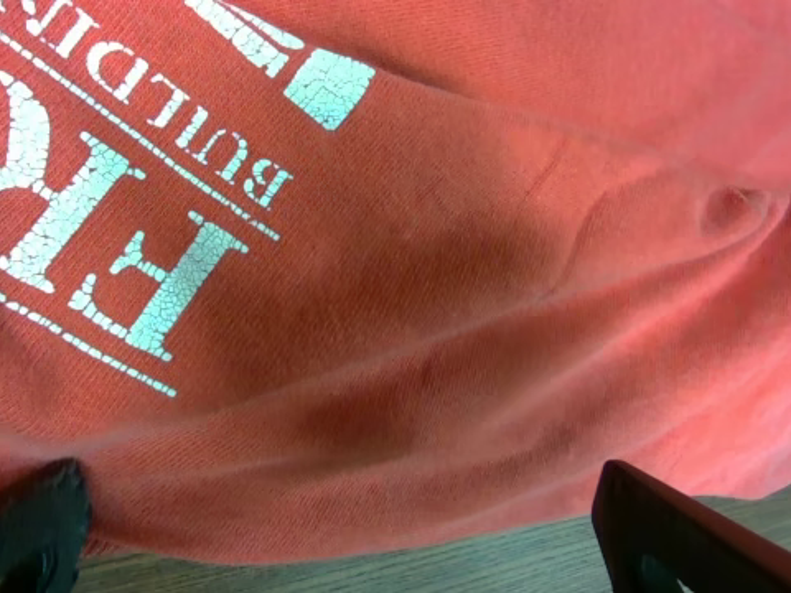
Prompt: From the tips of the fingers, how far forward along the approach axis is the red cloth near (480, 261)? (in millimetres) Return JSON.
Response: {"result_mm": 41}

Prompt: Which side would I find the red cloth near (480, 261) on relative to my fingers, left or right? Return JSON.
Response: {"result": "right"}

